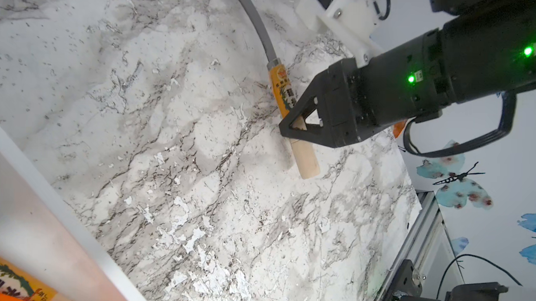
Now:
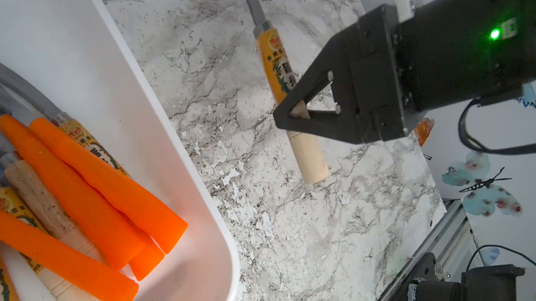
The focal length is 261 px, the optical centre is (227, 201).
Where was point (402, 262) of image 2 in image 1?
[382, 277]
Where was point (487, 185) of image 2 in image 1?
[460, 179]
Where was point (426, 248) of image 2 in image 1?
[403, 255]
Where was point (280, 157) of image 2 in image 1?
[251, 197]
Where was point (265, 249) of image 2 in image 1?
out of view
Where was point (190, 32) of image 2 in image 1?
[124, 53]
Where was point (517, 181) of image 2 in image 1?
[490, 176]
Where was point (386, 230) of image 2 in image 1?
[367, 247]
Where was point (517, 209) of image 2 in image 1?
[488, 203]
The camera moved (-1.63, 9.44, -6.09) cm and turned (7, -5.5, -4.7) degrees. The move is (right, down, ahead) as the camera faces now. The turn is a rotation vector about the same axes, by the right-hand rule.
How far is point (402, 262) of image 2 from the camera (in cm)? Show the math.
Match in image 1: (382, 277)
Lens distortion: small
With the camera's turn undone = (382, 277) rotated by (-7, 5.5, 4.7) degrees = (418, 335)
Shift in y = 335 − 262 = 73 px
Pixels from centre = 335 − 201 = 134 px
Depth = (focal length × move down − pixels from centre × move ahead) / shift = (261 × 9.44 − 134 × (-6.09)) / 73 = (2463.84 − (-816.06)) / 73 = 3279.9 / 73 = 44.9 cm
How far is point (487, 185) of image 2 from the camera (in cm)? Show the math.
Match in image 1: (460, 179)
Lens distortion: small
With the camera's turn undone = (460, 179) rotated by (-7, 5.5, 4.7) degrees = (510, 233)
Shift in y = 233 − 185 = 48 px
Pixels from centre = 233 − 201 = 32 px
Depth = (focal length × move down − pixels from centre × move ahead) / shift = (261 × 9.44 − 32 × (-6.09)) / 48 = (2463.84 − (-194.88)) / 48 = 2658.72 / 48 = 55.4 cm
